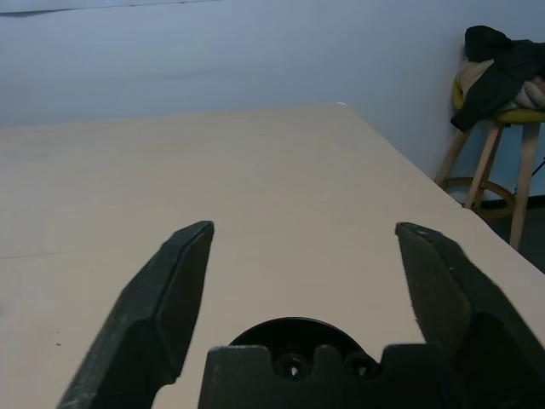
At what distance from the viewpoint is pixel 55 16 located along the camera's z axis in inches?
41.50

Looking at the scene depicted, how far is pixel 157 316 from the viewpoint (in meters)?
0.074

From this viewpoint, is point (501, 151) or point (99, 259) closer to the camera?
point (99, 259)

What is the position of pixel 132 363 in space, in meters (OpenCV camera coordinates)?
(-0.029, 0.034, 0.069)

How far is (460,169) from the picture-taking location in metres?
1.602

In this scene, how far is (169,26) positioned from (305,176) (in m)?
0.863

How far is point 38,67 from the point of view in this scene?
3.686 ft

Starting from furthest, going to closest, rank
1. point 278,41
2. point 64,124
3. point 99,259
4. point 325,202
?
1. point 278,41
2. point 64,124
3. point 325,202
4. point 99,259

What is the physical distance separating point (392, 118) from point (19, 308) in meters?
1.410

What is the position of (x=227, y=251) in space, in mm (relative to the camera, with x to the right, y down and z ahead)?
(-53, 61, 422)

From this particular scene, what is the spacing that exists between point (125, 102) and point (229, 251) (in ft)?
3.378

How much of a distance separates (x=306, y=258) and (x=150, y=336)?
34.1 cm

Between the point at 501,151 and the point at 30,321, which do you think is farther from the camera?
the point at 501,151

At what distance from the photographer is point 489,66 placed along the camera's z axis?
1132 mm

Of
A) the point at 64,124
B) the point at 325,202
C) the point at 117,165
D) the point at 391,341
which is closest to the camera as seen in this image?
the point at 391,341

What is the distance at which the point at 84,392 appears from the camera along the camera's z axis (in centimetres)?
5.7

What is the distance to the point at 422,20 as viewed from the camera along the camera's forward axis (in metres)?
1.217

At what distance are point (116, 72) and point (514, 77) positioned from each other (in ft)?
4.433

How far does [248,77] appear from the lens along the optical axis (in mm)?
1234

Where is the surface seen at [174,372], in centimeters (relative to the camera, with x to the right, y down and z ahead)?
(-2.4, 4.3, 8.3)

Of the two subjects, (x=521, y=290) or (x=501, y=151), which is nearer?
(x=521, y=290)

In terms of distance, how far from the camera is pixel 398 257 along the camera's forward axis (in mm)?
401

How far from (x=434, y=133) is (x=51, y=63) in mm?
1543
